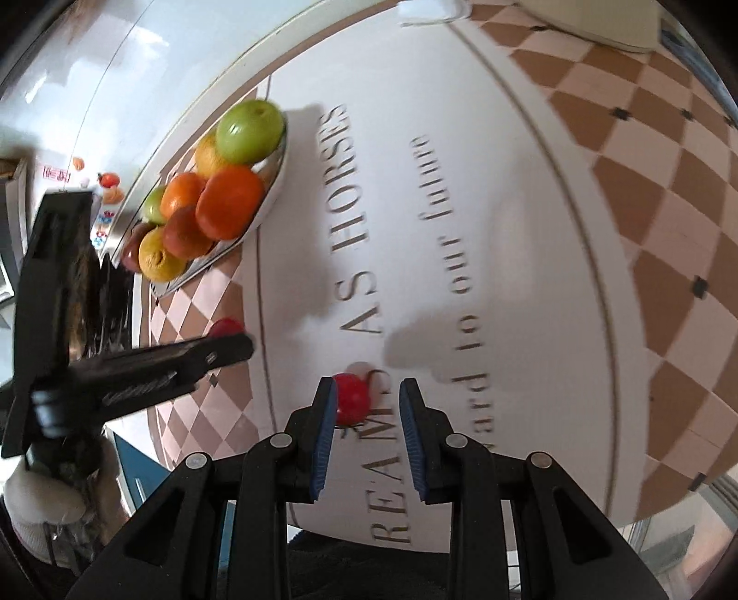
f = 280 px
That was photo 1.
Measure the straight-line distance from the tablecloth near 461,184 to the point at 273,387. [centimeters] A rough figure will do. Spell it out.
nineteen centimetres

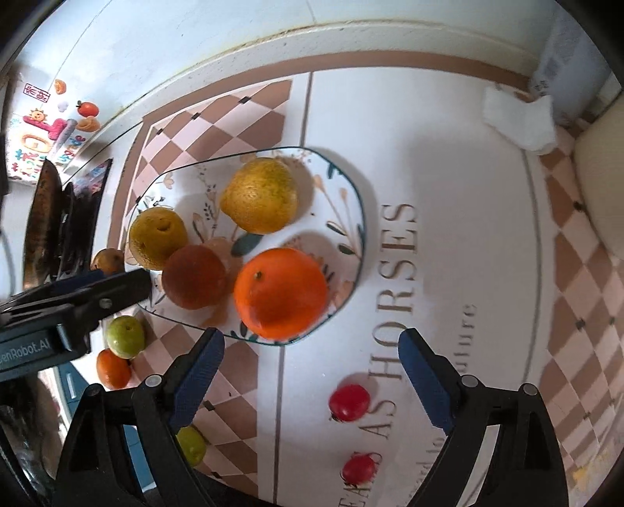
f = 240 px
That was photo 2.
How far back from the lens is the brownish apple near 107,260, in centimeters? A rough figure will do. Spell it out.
twenty-two centimetres

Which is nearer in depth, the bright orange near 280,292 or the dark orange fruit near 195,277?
the bright orange

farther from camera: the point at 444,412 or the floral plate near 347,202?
the floral plate near 347,202

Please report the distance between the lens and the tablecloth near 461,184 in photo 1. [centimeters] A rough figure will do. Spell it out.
fifteen centimetres

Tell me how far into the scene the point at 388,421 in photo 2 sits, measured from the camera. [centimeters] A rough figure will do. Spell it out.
sixteen centimetres

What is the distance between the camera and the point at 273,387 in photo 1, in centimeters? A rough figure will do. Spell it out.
twenty centimetres

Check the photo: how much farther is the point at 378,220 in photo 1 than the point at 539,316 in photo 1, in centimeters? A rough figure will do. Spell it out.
five centimetres

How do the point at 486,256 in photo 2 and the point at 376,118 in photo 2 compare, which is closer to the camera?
the point at 486,256 in photo 2

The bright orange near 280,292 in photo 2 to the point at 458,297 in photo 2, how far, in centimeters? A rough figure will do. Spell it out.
thirteen centimetres

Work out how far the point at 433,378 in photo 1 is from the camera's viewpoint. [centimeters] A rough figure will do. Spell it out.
fifteen centimetres

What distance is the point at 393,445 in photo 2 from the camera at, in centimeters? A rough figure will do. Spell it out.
sixteen centimetres

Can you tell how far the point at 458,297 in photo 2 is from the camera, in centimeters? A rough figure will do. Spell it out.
sixteen centimetres

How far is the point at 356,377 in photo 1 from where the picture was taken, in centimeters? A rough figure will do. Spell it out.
sixteen centimetres

